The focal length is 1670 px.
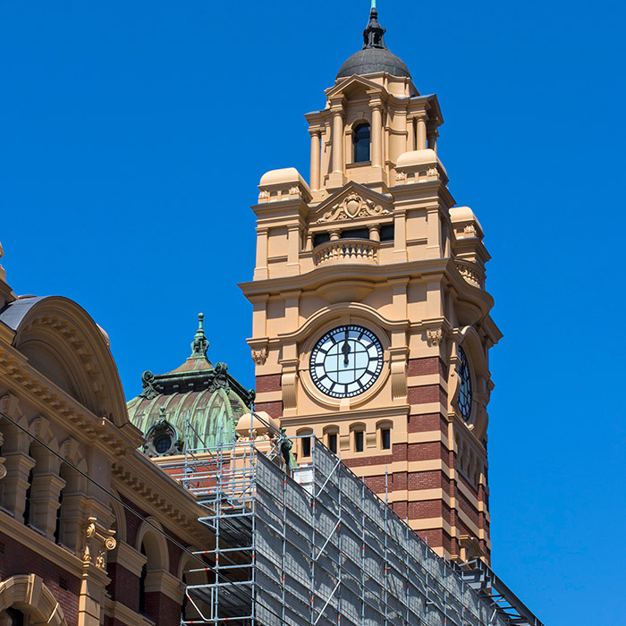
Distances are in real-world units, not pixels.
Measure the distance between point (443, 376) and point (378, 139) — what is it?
42.1ft

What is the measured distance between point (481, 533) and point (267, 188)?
18790 mm

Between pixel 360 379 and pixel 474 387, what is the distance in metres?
7.46

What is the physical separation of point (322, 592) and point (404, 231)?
25392mm

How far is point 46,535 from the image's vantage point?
136 ft

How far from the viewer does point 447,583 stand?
2564 inches

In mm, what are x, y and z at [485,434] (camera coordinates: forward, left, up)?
(79625, -8227, -5791)

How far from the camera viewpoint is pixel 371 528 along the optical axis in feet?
192

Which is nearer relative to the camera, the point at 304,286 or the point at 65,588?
the point at 65,588

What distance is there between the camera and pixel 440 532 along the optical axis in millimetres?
69938

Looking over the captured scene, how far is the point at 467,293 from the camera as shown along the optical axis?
252 feet

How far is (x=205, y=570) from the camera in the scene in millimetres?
50000

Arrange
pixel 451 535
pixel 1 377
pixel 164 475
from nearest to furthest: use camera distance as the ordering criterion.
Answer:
1. pixel 1 377
2. pixel 164 475
3. pixel 451 535

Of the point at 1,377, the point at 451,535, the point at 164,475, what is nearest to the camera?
the point at 1,377

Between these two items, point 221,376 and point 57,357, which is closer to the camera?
point 57,357

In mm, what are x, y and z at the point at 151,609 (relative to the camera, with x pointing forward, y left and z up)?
(47250, 4578, -8407)

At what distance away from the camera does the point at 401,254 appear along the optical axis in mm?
74438

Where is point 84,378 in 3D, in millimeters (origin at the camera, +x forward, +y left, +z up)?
(44312, 6077, -1748)

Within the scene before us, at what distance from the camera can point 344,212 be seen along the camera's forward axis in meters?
76.7

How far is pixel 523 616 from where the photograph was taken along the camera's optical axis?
2798 inches

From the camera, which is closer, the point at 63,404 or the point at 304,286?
the point at 63,404

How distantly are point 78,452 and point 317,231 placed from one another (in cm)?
3472

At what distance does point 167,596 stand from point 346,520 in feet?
33.4
